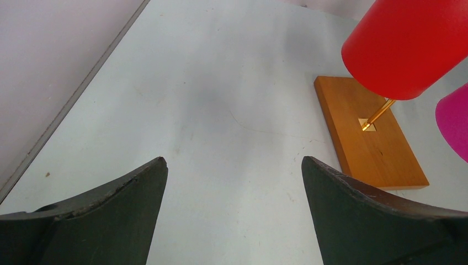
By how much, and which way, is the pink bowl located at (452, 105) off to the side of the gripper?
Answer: 0.174m to the right.
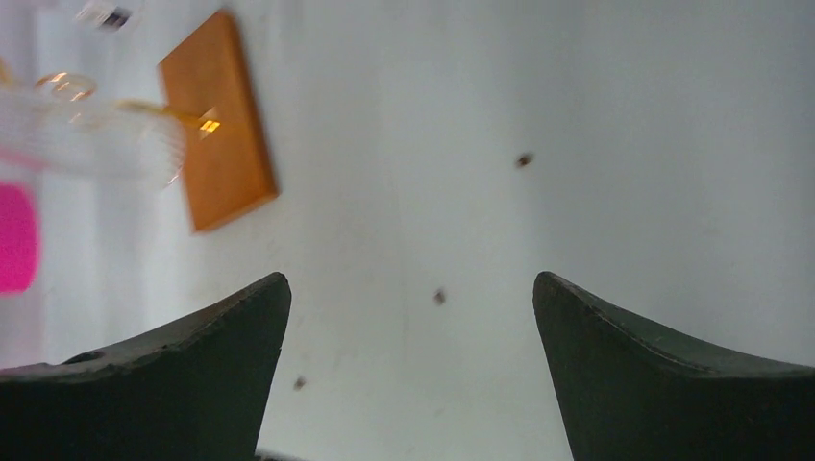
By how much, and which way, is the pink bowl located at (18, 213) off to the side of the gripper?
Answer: 0.269m to the left.
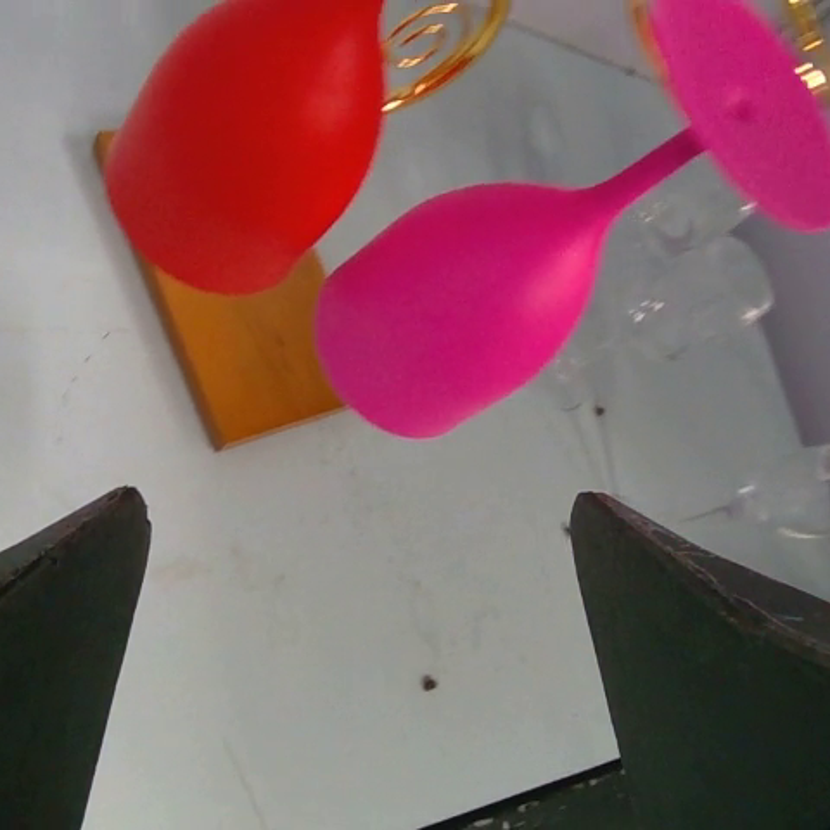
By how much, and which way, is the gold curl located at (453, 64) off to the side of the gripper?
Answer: 0.043m to the right.
